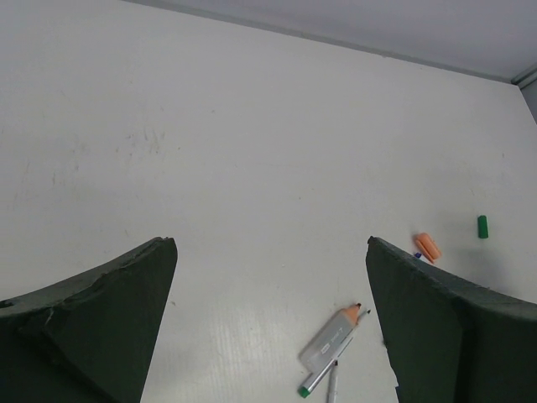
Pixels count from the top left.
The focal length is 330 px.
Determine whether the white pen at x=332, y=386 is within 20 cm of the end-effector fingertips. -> No
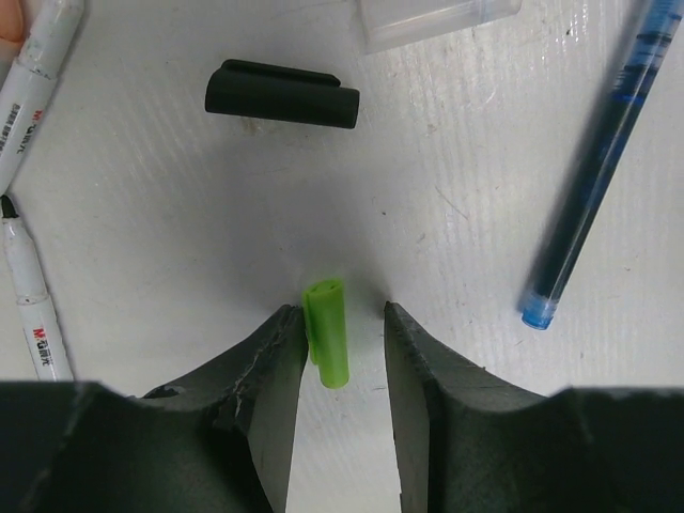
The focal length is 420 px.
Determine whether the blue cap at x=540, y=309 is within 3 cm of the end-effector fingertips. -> No
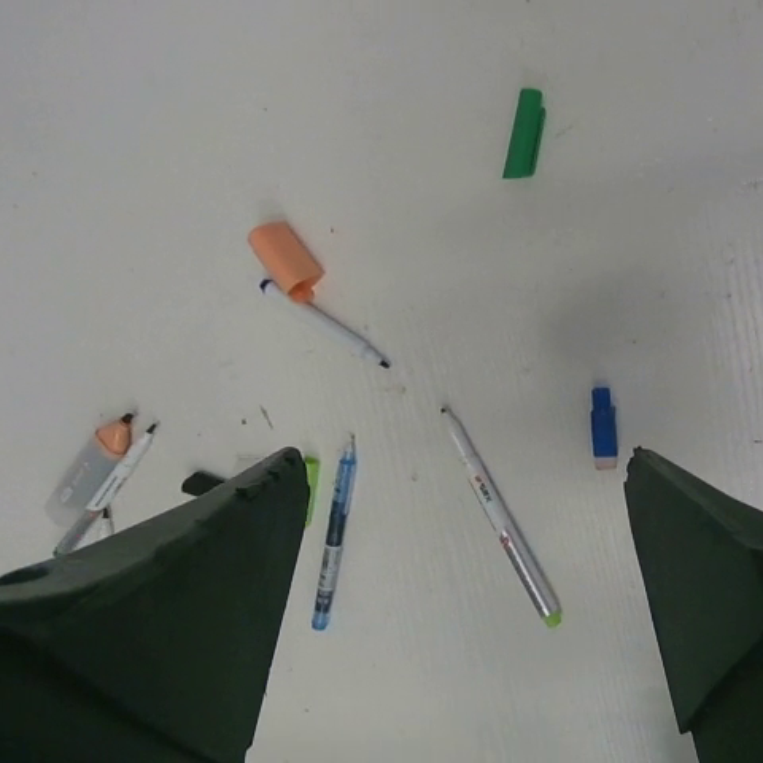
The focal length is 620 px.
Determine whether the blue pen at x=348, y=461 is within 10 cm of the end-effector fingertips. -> No
